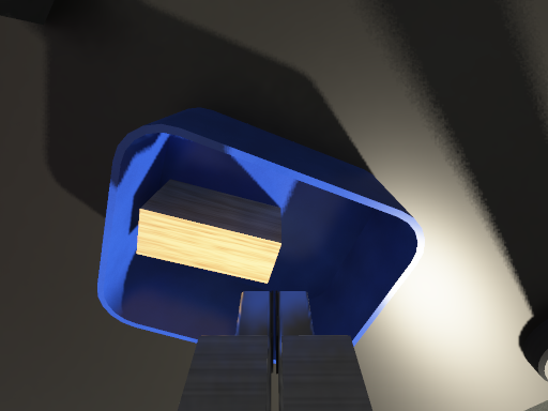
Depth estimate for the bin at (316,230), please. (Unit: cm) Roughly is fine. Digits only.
21
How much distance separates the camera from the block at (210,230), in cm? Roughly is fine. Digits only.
15
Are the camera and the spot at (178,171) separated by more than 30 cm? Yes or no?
no
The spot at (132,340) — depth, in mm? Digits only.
267
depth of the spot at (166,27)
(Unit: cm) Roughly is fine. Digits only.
15
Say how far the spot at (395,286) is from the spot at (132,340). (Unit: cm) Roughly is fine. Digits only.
25
